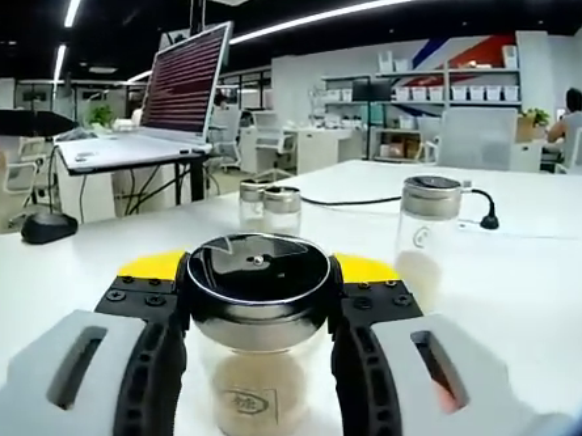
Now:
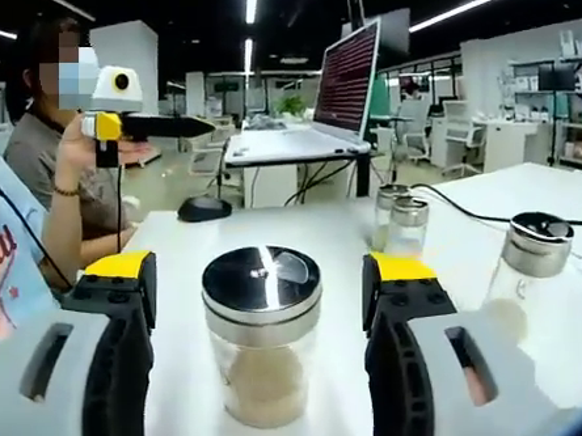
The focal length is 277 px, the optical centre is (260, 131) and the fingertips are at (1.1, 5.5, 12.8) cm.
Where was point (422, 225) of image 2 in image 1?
[297, 211]
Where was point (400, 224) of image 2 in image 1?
[275, 212]
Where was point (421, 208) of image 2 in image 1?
[294, 195]
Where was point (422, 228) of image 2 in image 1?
[297, 214]
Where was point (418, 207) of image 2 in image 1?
[292, 193]
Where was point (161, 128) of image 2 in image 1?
[13, 125]
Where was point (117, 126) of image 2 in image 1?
out of view
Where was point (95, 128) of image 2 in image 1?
out of view
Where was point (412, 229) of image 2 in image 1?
[287, 216]
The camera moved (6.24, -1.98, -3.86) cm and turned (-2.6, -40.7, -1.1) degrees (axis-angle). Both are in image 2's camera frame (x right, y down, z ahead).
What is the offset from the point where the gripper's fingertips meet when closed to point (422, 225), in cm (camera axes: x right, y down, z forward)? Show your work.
Same point in image 1: (297, 211)
Lens distortion: too large to triangulate
Depth by eye ≈ 25.4 cm
Right of the camera ≈ 17.8 cm
Down from the camera ≈ 10.4 cm
Offset = (right, down, depth) - fingertips = (17.8, 10.4, 25.4) - (1.1, 5.5, 12.8) = (16.7, 4.9, 12.6) cm
Would the fingertips close on that exact spot? no
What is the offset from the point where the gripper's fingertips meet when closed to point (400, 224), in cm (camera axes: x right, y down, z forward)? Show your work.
Same point in image 1: (275, 212)
Lens distortion: too large to triangulate
Depth by eye ≈ 26.2 cm
Right of the camera ≈ 15.2 cm
Down from the camera ≈ 10.1 cm
Offset = (right, down, depth) - fingertips = (15.2, 10.1, 26.2) - (1.1, 5.5, 12.8) = (14.1, 4.6, 13.4) cm
Would the fingertips close on that exact spot? no
